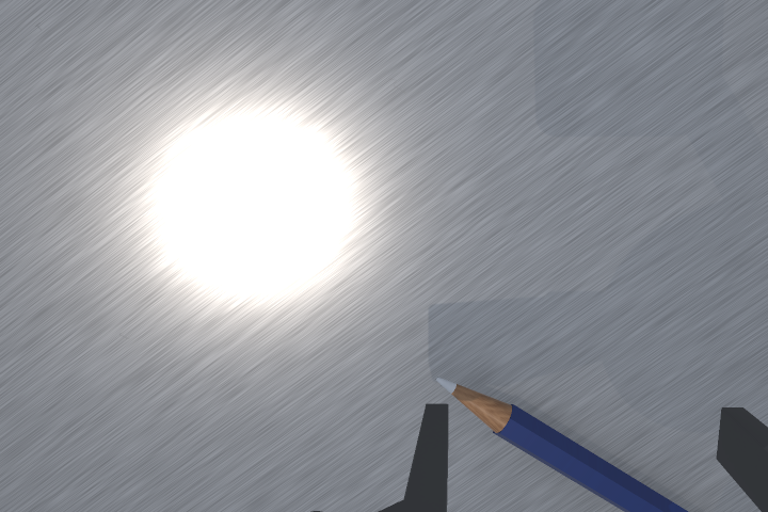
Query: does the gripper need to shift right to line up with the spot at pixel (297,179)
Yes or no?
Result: no
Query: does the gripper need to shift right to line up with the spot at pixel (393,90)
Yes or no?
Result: no
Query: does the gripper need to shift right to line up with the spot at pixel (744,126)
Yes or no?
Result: yes
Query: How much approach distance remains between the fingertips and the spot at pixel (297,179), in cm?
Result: about 3.1 centimetres
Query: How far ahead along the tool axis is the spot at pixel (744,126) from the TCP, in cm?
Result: about 3.8 centimetres
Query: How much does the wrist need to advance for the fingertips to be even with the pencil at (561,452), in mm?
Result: about 26 millimetres
